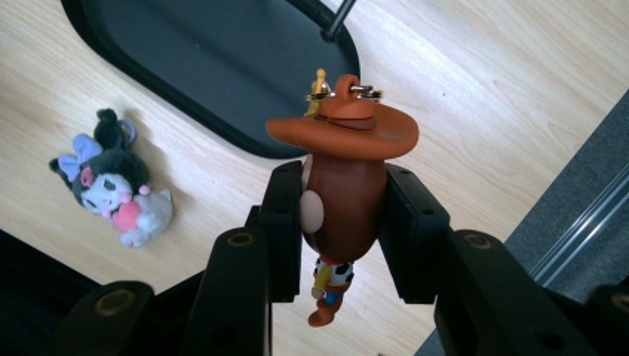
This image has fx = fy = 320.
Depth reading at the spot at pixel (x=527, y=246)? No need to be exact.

About 1087 millimeters.

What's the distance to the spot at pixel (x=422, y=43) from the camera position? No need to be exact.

Estimated at 321 millimeters.

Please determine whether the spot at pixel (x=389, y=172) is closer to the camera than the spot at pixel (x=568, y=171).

Yes

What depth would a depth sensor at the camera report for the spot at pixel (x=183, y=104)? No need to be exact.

329 millimeters.

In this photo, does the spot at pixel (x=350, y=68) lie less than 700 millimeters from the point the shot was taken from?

Yes

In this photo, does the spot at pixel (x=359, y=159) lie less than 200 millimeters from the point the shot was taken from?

Yes

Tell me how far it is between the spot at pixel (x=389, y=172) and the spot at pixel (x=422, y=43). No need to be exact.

Around 271 millimeters, point to point.

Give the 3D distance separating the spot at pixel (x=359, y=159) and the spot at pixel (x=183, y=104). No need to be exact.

About 295 millimeters, straight-line.

